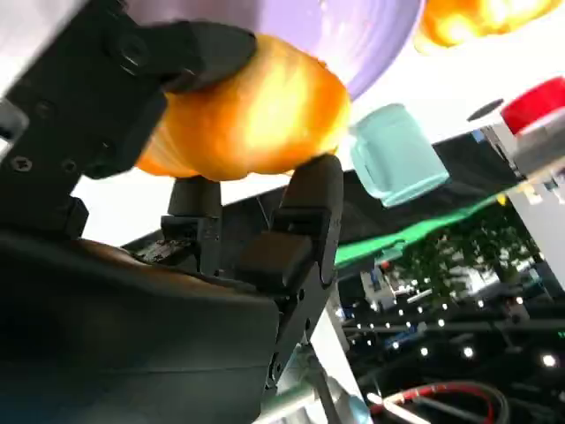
Question: How far is it from point (454, 92) over to the plate at (352, 26)?
(A) 53.7 cm (B) 25.9 cm (C) 111.2 cm
Answer: B

Question: What's the z-distance of point (454, 92) from the camera?
(A) 27.1 cm (B) 41.8 cm (C) 17.5 cm (D) 64.6 cm
Answer: B

Question: How much extra depth does point (358, 296) have over point (267, 22)?
(A) 327.4 cm (B) 650.3 cm (C) 1291.6 cm (D) 2565.4 cm
Answer: A

Question: How far away from the viewer does the plate at (352, 26) sit?
(A) 31.9 cm (B) 15.1 cm (C) 46.3 cm (D) 22.0 cm
Answer: D

Question: Compute the depth of point (427, 94) in camera coordinates.
(A) 39.3 cm (B) 22.9 cm (C) 67.6 cm (D) 116.2 cm
Answer: A

Question: Which object, point (474, 248) or point (367, 179), has more distance to the camera?
(A) point (367, 179) (B) point (474, 248)
Answer: B

